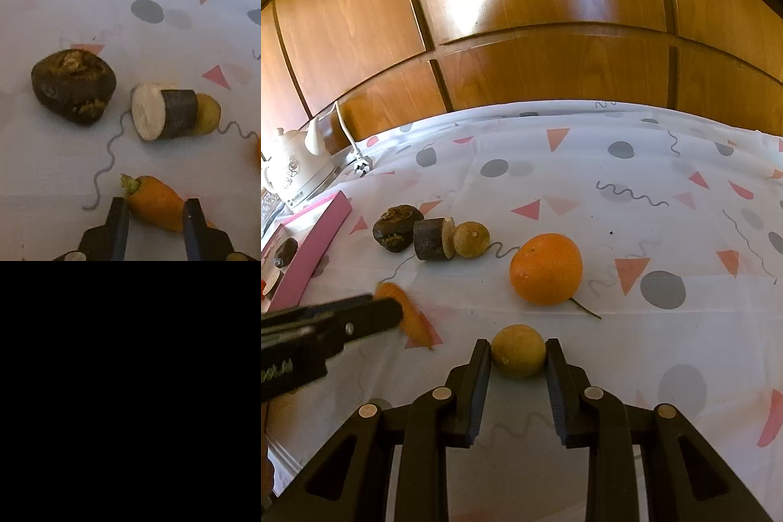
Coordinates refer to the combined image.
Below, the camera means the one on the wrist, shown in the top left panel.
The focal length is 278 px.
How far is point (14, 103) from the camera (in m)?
0.140
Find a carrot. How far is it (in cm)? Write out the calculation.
Position in the image: (154, 202)
Edge pixels: (144, 223), (159, 180)
Size in pixels = √((159 - 144)² + (223 - 180)²) = 46 px
True size ≈ 2.2 cm
Depth = focal length × true size / size in pixels = 278 × 2.2 / 46 = 13.3 cm
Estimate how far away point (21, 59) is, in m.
0.157
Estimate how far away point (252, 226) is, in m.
0.149
